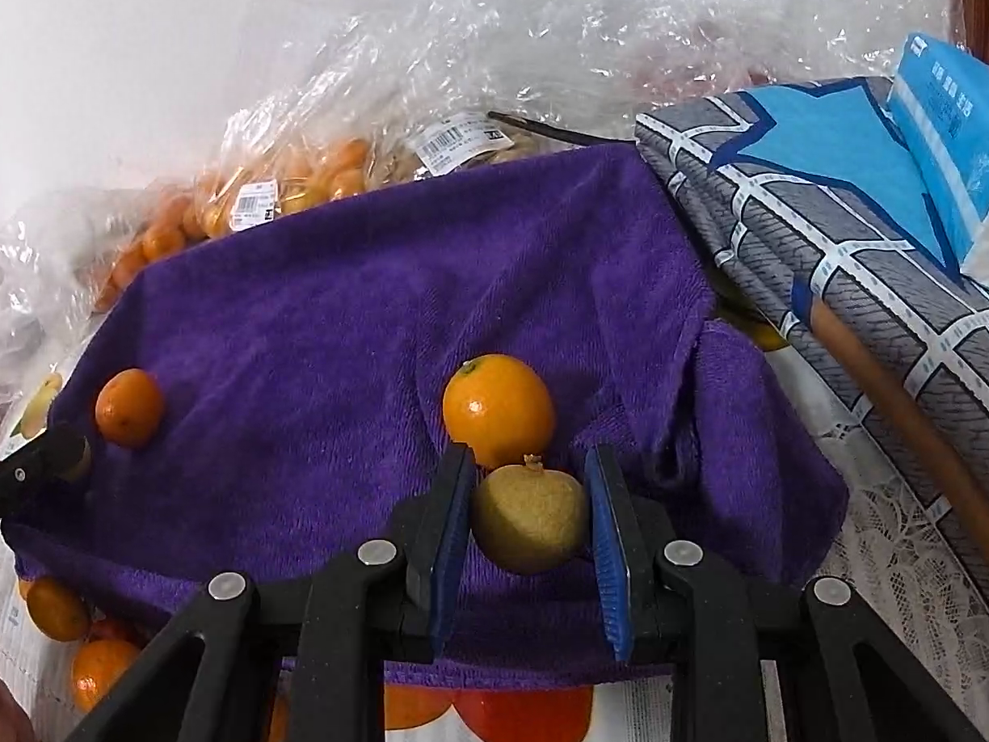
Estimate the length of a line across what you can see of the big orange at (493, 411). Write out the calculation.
Physical size ~ 3.1 cm
Edge pixels: (446, 427), (549, 393)
Apparent size = sqrt((549 - 446)**2 + (427 - 393)**2) = 108 px
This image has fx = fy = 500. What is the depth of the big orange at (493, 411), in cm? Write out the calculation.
Distance from the camera = focal length * physical size / apparent size = 500 * 3.1 / 108 = 14.4 cm
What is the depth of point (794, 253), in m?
0.14
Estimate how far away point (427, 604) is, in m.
0.07
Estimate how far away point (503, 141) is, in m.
0.27
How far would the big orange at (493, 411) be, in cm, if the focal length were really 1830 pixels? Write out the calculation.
Distance from the camera = focal length * physical size / apparent size = 1830 * 3.1 / 108 = 52.5 cm
